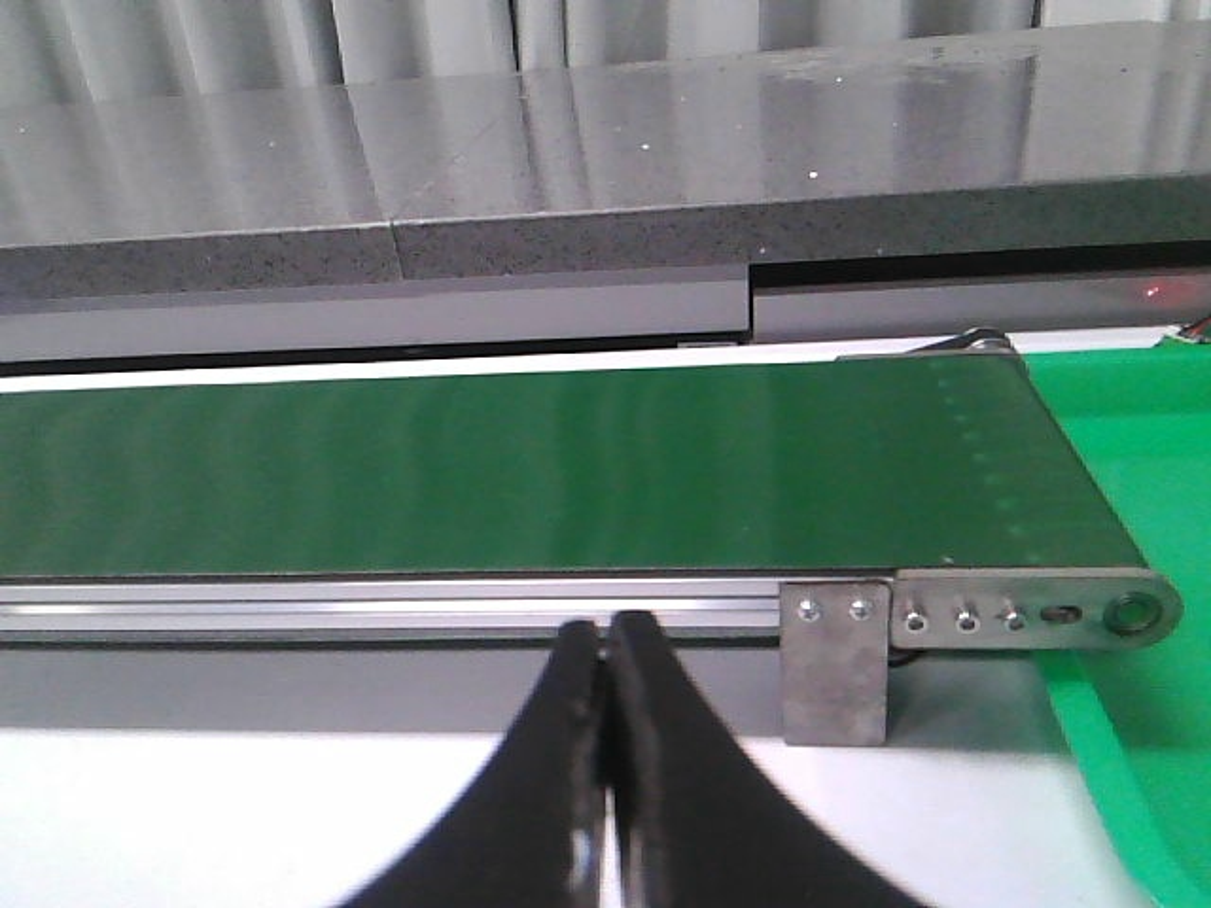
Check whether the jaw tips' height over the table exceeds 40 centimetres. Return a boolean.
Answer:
false
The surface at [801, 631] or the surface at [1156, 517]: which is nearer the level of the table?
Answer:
the surface at [1156, 517]
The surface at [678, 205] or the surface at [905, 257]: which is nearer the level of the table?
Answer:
the surface at [905, 257]
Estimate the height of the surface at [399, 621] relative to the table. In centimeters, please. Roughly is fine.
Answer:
5 centimetres
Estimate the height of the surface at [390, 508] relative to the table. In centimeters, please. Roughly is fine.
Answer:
7 centimetres
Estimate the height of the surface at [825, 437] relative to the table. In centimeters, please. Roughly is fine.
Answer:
7 centimetres
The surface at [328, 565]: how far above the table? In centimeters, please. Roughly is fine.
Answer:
7 centimetres
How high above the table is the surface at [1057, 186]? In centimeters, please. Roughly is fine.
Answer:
9 centimetres
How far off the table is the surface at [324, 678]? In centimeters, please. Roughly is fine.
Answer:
0 centimetres
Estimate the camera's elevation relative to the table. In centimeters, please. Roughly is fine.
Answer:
25 centimetres
